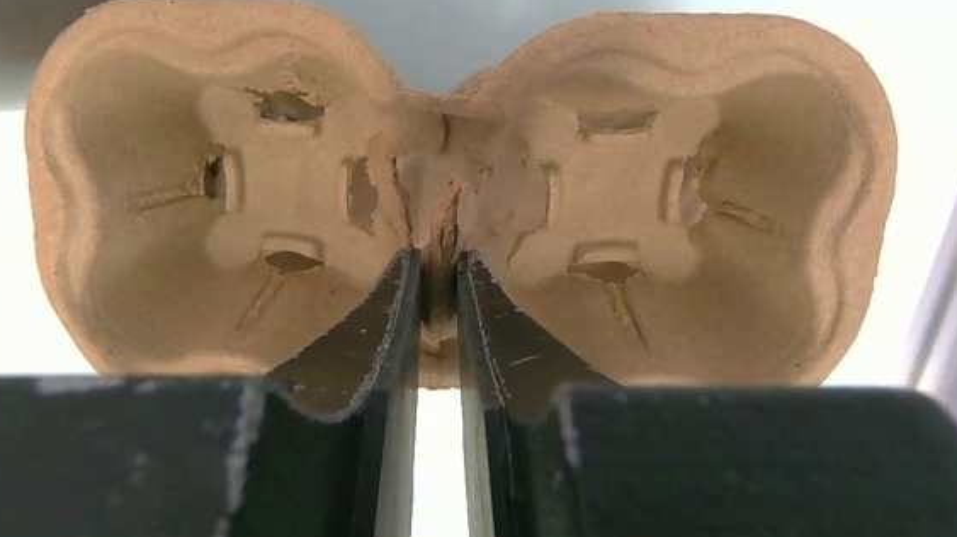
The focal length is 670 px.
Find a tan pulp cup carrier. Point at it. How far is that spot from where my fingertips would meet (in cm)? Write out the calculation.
Where the fingertips would meet: pixel (439, 261), depth ≈ 14.9 cm
Tan pulp cup carrier: pixel (668, 182), depth ≈ 19.1 cm
Forward = object depth − fingertip depth = 19.1 − 14.9 = 4.2 cm
Right of the fingertips ≈ 6.6 cm
Down from the fingertips ≈ -1.8 cm
Straight-line distance = √(forward² + right² + down²) = √(4.2² + 6.6² + (-1.8)²) = 8.0 cm
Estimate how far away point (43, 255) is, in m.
0.16
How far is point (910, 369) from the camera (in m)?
0.33
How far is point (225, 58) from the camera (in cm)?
15.4
